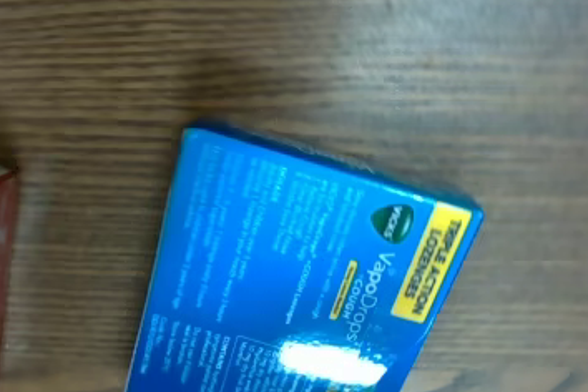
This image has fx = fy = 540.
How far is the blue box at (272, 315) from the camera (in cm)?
15.6
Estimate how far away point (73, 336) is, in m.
0.193
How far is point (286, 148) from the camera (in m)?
0.142
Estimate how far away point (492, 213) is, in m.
0.169
